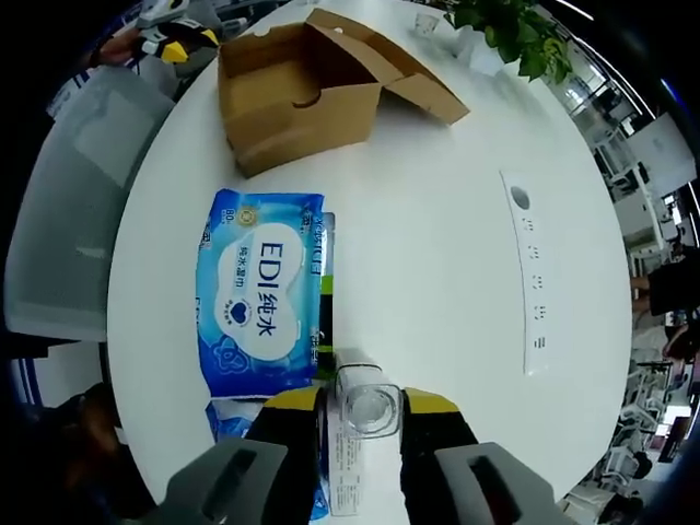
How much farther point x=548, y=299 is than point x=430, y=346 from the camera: 3.4 centimetres.
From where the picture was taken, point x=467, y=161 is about 26.6 centimetres away.
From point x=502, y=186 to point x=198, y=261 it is 38.2 centimetres.
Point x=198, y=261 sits 16.7 centimetres from the camera.
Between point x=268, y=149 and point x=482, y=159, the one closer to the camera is point x=268, y=149.
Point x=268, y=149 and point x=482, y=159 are 28.9 centimetres apart.
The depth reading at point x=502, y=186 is 26.9 centimetres.
